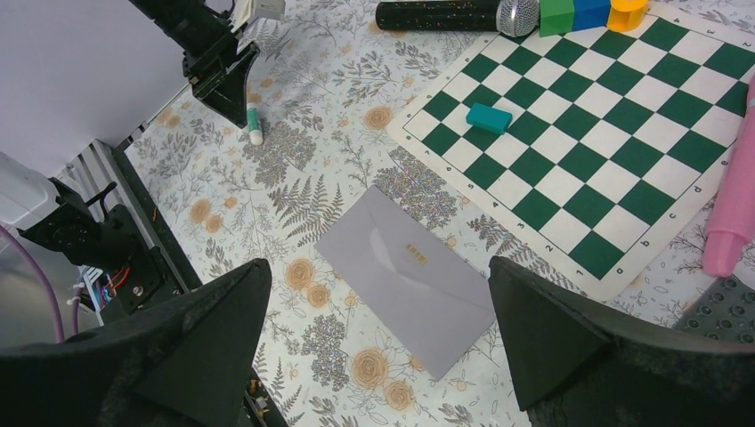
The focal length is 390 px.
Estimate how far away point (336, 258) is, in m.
0.475
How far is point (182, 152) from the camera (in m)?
0.651
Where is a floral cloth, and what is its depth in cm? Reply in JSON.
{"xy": [250, 199], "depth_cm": 56.0}
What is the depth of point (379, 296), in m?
0.438
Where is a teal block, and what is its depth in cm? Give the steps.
Pixel: (486, 117)
Edge pixels: (468, 112), (507, 124)
Apparent size = √((507 − 468)² + (124 − 112)²) = 41 px
True size ≈ 4.9 cm
Depth = focal length × true size / apparent size = 390 × 4.9 / 41 = 46.6 cm
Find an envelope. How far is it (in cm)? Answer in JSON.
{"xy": [426, 293], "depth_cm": 42.2}
